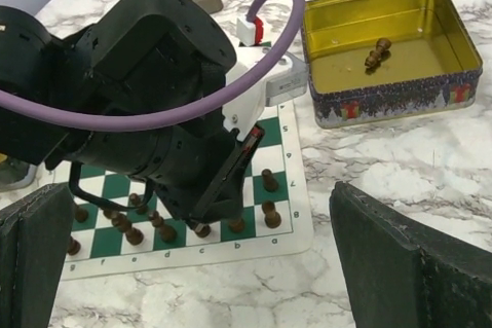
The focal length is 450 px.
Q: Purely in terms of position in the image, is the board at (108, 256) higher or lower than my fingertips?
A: lower
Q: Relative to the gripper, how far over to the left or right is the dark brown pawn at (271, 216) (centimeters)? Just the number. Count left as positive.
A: -6.1
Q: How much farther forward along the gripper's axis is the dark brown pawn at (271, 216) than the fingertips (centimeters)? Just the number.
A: 14.0
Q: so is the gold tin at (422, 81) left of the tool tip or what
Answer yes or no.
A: no
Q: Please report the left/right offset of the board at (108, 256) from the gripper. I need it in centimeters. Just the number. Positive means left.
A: 11.0
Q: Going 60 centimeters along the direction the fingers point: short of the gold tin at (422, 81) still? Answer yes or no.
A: no
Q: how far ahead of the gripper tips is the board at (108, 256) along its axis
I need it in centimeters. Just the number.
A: 12.9
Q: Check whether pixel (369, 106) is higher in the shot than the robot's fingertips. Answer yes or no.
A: yes
